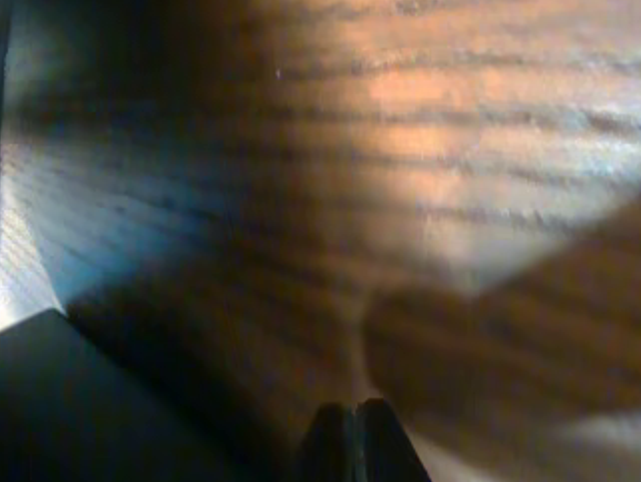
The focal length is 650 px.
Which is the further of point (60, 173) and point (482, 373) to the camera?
point (60, 173)

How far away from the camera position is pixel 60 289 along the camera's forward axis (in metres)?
0.254

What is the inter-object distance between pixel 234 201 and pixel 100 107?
50 mm

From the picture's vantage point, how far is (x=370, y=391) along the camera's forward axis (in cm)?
10.1

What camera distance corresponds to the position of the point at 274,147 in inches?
3.61

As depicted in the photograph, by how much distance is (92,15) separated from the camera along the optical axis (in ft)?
0.400

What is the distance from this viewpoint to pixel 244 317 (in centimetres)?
12.6

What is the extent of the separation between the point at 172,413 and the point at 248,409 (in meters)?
0.045

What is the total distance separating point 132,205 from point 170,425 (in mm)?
64

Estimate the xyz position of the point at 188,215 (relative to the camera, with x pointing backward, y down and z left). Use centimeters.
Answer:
(-12.6, -0.5, 2.5)

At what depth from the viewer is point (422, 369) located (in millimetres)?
88

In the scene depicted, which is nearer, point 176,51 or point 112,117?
point 176,51

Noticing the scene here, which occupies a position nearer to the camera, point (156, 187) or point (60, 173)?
point (156, 187)

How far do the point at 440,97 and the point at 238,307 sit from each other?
0.074 m

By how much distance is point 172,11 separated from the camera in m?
0.098

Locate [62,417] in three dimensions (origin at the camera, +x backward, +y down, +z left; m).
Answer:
(-0.187, 0.049, 0.072)

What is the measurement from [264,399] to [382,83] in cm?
8.5

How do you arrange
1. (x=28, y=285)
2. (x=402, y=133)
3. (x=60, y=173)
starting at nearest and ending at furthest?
(x=402, y=133) < (x=60, y=173) < (x=28, y=285)

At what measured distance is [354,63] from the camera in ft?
0.236

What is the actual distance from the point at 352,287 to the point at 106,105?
0.246 ft

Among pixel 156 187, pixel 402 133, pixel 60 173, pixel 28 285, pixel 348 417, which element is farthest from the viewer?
pixel 28 285

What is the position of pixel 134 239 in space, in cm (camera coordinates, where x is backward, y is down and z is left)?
(-15.9, -0.1, 4.5)

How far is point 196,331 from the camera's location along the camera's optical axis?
0.497 feet
